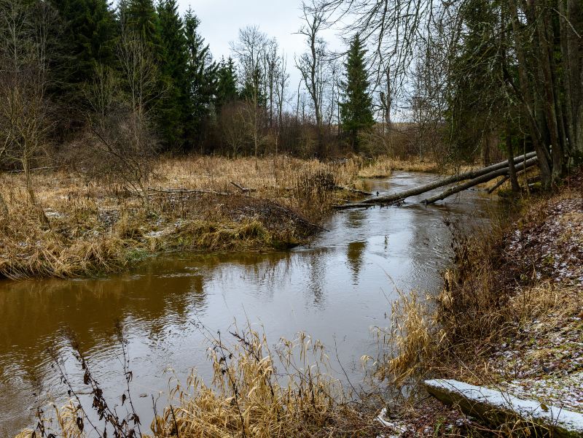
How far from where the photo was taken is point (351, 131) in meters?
38.4

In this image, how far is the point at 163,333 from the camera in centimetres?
589

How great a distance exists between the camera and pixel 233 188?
14.4 m

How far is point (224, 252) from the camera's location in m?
10.1

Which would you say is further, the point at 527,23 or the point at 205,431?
the point at 527,23

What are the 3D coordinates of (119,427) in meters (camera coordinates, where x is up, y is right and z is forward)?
(-1.38, -1.14, 2.91)

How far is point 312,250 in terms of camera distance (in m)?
10.2

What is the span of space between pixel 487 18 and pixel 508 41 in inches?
25.2

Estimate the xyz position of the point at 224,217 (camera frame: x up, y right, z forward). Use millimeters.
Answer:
(27, -1665, 10953)

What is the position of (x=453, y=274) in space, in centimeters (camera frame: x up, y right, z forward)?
(-79, 234, 634)

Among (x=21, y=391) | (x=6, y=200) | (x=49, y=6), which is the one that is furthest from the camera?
(x=49, y=6)

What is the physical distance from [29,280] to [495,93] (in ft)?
32.7

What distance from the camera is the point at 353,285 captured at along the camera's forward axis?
25.3ft

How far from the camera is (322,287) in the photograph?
7.63 meters

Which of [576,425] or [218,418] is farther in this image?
[218,418]

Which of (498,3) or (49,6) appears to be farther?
(49,6)

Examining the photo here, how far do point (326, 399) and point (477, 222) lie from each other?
350 inches

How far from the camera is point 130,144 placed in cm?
1272

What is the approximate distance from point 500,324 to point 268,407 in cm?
274

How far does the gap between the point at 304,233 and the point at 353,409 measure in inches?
304

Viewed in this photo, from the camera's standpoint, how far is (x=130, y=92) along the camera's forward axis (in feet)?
84.4

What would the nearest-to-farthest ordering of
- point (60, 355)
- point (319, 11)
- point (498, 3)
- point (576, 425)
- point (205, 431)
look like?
point (576, 425) < point (205, 431) < point (60, 355) < point (319, 11) < point (498, 3)

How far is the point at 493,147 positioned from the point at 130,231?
19302 millimetres
